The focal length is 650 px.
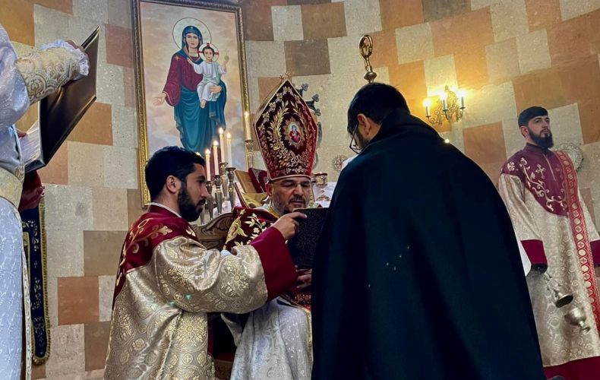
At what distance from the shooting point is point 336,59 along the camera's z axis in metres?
8.56

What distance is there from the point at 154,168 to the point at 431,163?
1900 mm

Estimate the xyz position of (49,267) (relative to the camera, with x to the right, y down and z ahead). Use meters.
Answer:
(-2.42, 0.75, 6.28)

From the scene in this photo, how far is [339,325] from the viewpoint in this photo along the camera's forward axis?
2.10 m

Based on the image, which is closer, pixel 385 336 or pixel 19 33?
pixel 385 336

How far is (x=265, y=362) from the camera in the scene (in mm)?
3438

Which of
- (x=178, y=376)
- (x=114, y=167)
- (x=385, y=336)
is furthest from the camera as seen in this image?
(x=114, y=167)

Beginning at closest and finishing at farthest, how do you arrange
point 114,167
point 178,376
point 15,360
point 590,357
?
1. point 15,360
2. point 178,376
3. point 590,357
4. point 114,167

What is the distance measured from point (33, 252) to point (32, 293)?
368 millimetres

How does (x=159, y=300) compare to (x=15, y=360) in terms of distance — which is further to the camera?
(x=159, y=300)

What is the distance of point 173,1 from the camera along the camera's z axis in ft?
25.6

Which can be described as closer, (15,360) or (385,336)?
(385,336)

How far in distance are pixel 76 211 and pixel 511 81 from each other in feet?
16.9

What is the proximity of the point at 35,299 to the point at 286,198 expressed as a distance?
295cm

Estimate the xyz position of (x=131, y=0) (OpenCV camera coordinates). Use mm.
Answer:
(-1964, -2202, 7535)

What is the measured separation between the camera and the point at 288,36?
8.57m

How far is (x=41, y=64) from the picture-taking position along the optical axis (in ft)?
8.56

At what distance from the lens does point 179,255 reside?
128 inches

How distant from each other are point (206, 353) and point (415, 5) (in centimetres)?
644

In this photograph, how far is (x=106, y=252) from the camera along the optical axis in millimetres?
6727

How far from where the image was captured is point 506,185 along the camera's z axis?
638cm

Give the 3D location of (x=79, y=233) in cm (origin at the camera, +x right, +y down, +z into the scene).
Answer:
(-223, 44, 657)

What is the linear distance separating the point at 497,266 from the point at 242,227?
6.38 ft
